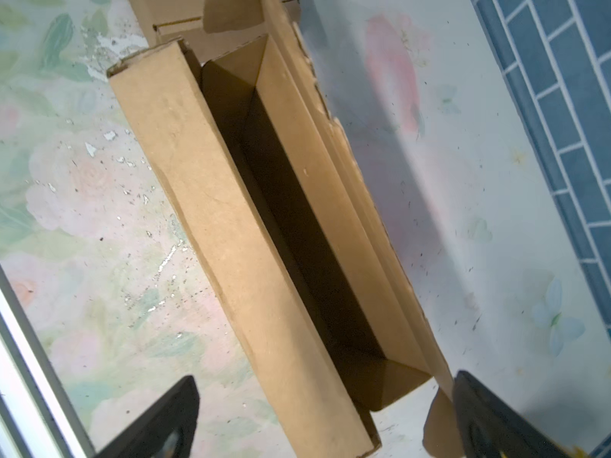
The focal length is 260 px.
Q: From the camera, how far is point (355,268) in m? Return JSON.
A: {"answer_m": 0.214}
Q: From the camera, how far is point (213,129) in m? Return JSON.
A: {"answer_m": 0.167}
Q: From the camera, how far is point (164,326) in m? Return JSON.
A: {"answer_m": 0.305}
Q: From the camera, how far is point (120,388) in m? Return JSON.
A: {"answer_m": 0.292}
Q: From the camera, how far is point (102,391) in m? Return JSON.
A: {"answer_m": 0.290}
Q: From the camera, how far is point (20,229) in m? Return JSON.
A: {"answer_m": 0.293}
Q: How far is point (367,290) from me, looking through this camera in m? Return JSON.
A: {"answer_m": 0.212}
